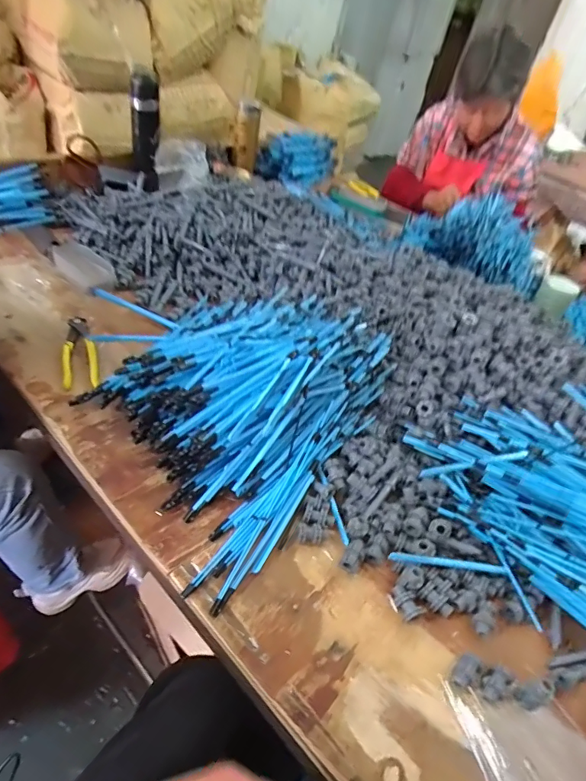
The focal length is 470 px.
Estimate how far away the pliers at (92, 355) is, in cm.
70.8
